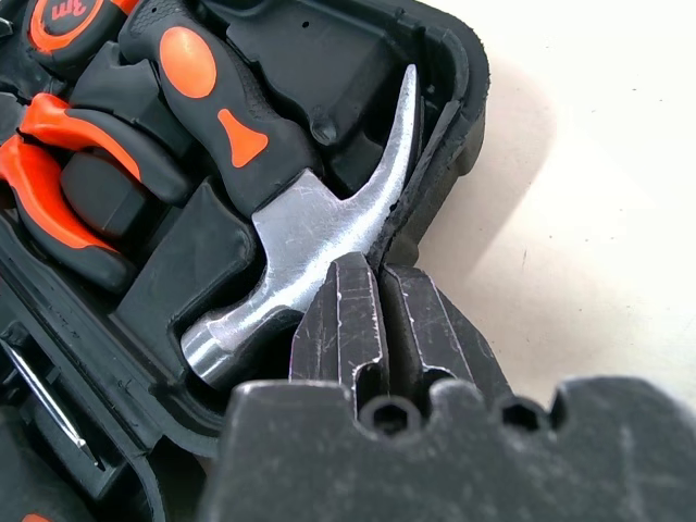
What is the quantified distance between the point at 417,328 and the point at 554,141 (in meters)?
0.085

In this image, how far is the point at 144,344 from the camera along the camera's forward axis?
13.1 cm

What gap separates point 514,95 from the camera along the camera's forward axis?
0.426 feet

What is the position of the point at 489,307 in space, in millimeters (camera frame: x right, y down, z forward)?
(39, 14, 117)

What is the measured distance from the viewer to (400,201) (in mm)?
105

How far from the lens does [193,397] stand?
0.398 feet

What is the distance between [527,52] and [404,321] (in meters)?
0.105

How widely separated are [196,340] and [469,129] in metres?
0.095

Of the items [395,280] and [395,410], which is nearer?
[395,410]

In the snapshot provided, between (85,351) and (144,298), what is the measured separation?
0.082 feet

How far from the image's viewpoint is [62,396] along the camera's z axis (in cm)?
14.2

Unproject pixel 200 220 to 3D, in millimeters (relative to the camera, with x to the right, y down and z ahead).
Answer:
(-46, -12, 138)

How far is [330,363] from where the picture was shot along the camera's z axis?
2.48 inches

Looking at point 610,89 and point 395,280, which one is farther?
point 610,89

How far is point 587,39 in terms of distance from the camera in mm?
128

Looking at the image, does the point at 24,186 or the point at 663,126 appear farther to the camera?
the point at 24,186

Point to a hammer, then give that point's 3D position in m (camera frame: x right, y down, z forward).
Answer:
[294, 235], at (-0.014, -0.006, 0.123)

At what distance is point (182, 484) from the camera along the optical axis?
11.6 cm
